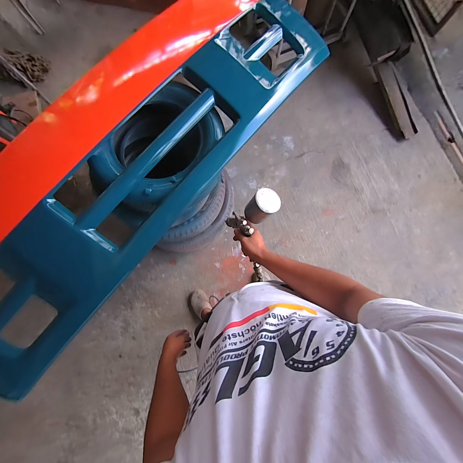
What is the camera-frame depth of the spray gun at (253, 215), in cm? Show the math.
Edges: (272, 189), (252, 282)
Real size parallel to the image plane: about 27.7 cm
Apparent size = sqrt((272 - 252)^2 + (282 - 189)^2) = 95 px
Focal length: about 210 px
Distance = focal length * real size / apparent size = 210 * 27.7 / 95 = 61.2 cm
